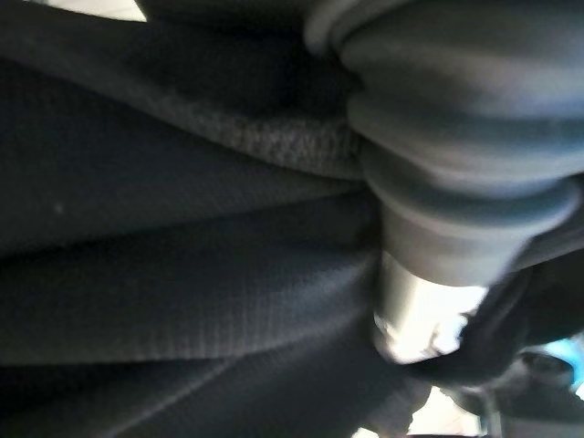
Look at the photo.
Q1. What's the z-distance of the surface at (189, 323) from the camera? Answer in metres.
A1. Approx. 0.064 metres

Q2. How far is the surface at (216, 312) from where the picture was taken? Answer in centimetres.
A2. Approx. 6.4 centimetres

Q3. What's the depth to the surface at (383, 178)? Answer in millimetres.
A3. Approx. 62 millimetres

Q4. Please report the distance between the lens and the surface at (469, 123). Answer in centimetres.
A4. Approx. 4.8 centimetres

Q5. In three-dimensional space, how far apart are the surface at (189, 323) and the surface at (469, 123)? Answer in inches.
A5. Approx. 2.7 inches

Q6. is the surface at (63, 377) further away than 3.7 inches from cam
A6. No

